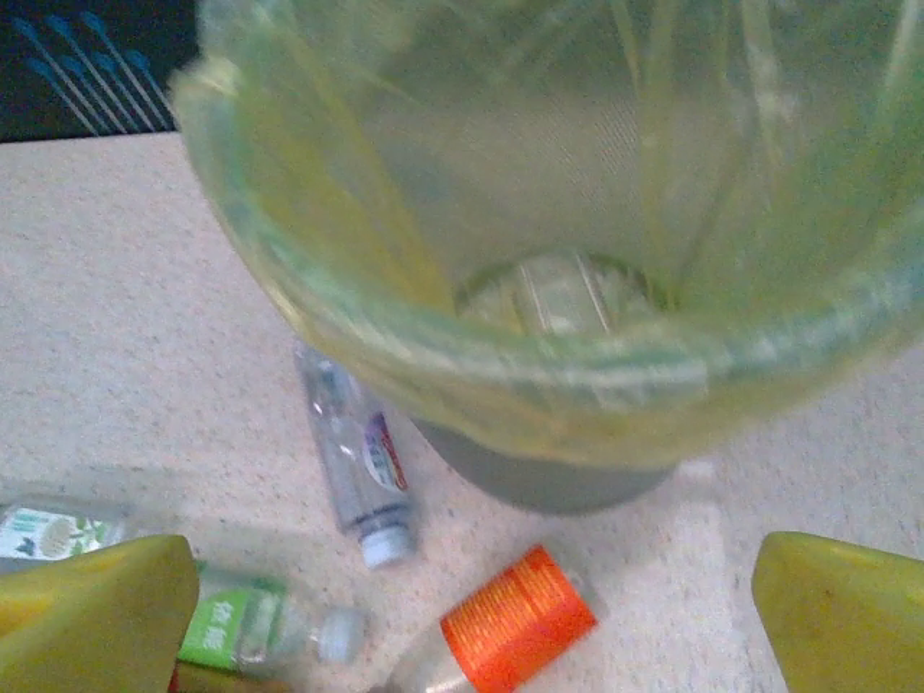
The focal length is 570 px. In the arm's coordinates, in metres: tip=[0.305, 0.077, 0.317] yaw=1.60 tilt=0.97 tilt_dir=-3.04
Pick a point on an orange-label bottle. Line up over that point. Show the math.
Orange-label bottle: pixel (527, 614)
Going straight down, the gripper lands at: (525, 634)
Offset right in the picture ≈ 0.001 m
Offset up in the picture ≈ 0.010 m
Picture right, in the arm's axes = (cos(yaw), sin(yaw)) = (cos(1.60), sin(1.60)) = (-0.029, 1.000)
Picture up, in the arm's axes = (-sin(yaw), cos(yaw)) = (-1.000, -0.029)
Move = offset right × picture right + offset up × picture up = 0.001 × (-0.029, 1.000) + 0.010 × (-1.000, -0.029) = (-0.010, 0.001) m
Target = tip + move = (0.305, 0.077) + (-0.010, 0.001) = (0.295, 0.078) m
Length of the move = √((-0.010)² + 0.001²) = 0.010 m
Lined up before moving (within 0.02 m)? 0.010 < 0.02, so yes
